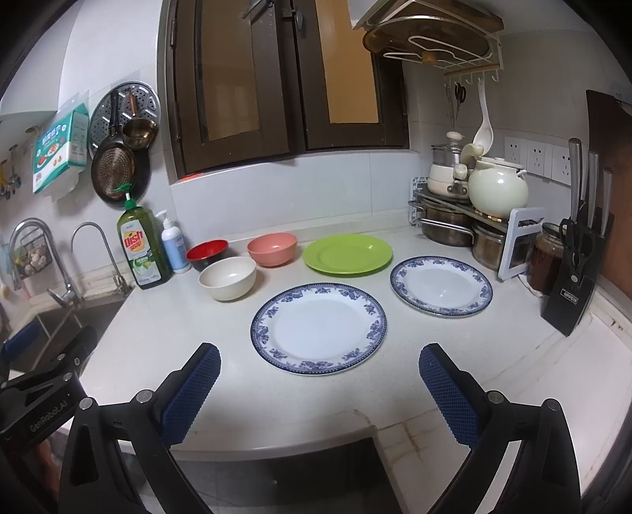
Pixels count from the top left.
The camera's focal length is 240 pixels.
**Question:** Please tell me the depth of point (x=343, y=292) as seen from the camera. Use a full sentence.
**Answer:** The distance between the camera and point (x=343, y=292) comes out to 46 centimeters.

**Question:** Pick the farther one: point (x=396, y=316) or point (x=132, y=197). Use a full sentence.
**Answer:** Of point (x=396, y=316) and point (x=132, y=197), the more remote from the camera is point (x=132, y=197).

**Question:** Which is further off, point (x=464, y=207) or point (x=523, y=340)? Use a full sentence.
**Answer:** Of point (x=464, y=207) and point (x=523, y=340), the more distant from the viewpoint is point (x=464, y=207).

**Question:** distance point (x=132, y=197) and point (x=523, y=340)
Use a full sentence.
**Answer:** The Euclidean distance from point (x=132, y=197) to point (x=523, y=340) measures 96 centimeters.

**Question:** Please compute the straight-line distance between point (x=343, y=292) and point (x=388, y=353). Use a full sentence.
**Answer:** The straight-line distance between point (x=343, y=292) and point (x=388, y=353) is 16 centimeters.

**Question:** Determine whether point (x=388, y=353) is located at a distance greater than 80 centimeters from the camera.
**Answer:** No

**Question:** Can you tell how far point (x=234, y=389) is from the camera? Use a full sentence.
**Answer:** The estimated depth of point (x=234, y=389) from the camera is 29 centimeters.

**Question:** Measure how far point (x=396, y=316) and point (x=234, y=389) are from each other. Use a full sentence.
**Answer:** The distance from point (x=396, y=316) to point (x=234, y=389) is 28 centimeters.

